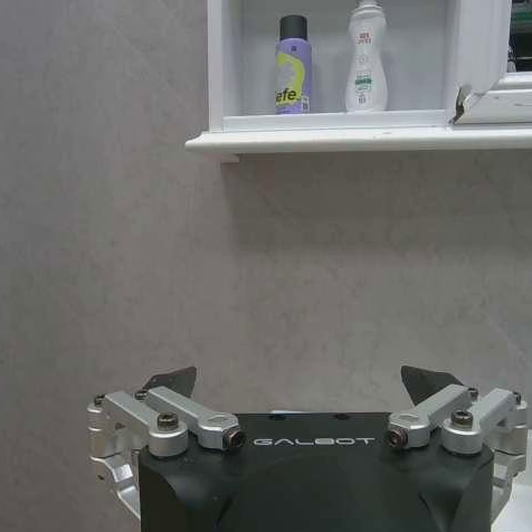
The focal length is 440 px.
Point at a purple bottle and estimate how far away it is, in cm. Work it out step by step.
Location: (293, 92)
Edge pixels: (277, 64), (311, 64)
Size in pixels = 311 - 277 = 34 px
Real size ≈ 4.1 cm
Depth = focal length * real size / size in pixels = 440 * 4.1 / 34 = 53.1 cm
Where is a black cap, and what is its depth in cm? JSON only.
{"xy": [293, 25], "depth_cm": 52.7}
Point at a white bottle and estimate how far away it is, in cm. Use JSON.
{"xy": [368, 94], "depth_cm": 49.9}
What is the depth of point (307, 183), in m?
0.60
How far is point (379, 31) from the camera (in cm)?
49.3
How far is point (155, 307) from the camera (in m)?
0.67
